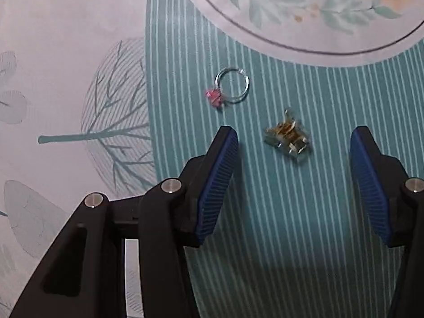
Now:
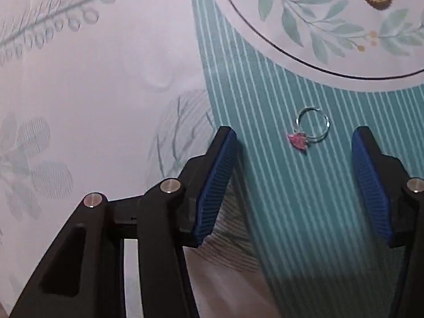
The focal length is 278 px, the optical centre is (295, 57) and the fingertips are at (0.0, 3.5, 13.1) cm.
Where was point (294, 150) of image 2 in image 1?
[211, 108]
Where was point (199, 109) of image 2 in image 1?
[135, 55]
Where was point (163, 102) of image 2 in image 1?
[108, 44]
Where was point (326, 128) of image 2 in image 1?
[245, 90]
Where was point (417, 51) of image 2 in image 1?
[361, 31]
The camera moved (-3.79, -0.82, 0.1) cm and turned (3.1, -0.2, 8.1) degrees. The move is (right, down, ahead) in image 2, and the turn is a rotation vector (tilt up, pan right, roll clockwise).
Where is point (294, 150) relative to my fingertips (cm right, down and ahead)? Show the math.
Match in image 1: (211, 108)
Lens distortion: small
Corrected for the turn = (211, 108) rotated by (-3.1, 0.2, -8.1) degrees = (220, 135)
Shift in x = 220 − 294 = -74 px
Pixels from centre = 220 − 295 = -75 px
Depth = (focal length × move right − pixels from centre × move ahead) ÷ shift = (278 × (-3.79) − (-75) × 0.1) ÷ (-74) = (-1053.62 − (-7.5)) ÷ (-74) = -1046.12 ÷ (-74) = 14.1 cm
Right of the camera ≈ 0.0 cm
Down from the camera ≈ 4.9 cm
From the fingertips = (right, down, depth) − fingertips = (0.0, 4.9, 14.1) − (0.0, 3.5, 13.1) = (0.0, 1.4, 1.0) cm
Would the fingertips close on that exact spot? maybe
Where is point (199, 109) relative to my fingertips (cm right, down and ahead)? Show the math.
Match in image 1: (135, 55)
Lens distortion: too large to triangulate
Estimated depth ≈ 13.6 cm
Right of the camera ≈ -4.9 cm
Down from the camera ≈ 2.7 cm
From the fingertips = (right, down, depth) − fingertips = (-4.9, 2.7, 13.6) − (0.0, 3.5, 13.1) = (-4.9, -0.8, 0.5) cm
Would the fingertips close on that exact spot? maybe
